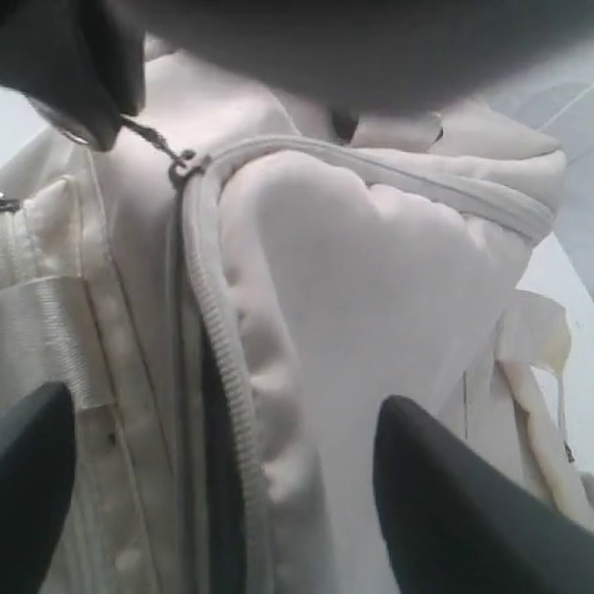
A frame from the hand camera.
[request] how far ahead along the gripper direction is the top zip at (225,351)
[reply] 1.7 cm
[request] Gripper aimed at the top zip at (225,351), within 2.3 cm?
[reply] yes
